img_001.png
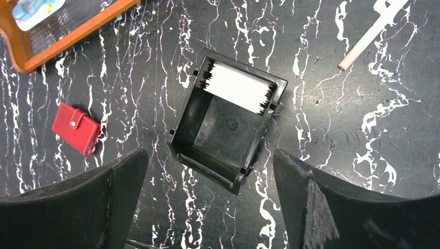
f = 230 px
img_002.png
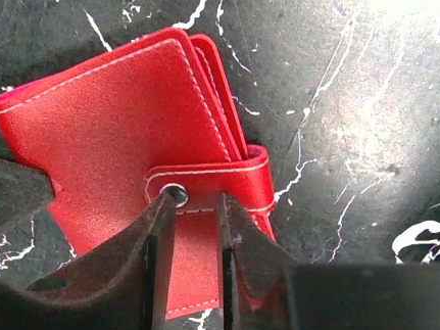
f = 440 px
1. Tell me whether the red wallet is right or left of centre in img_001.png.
left
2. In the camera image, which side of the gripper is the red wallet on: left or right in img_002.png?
left
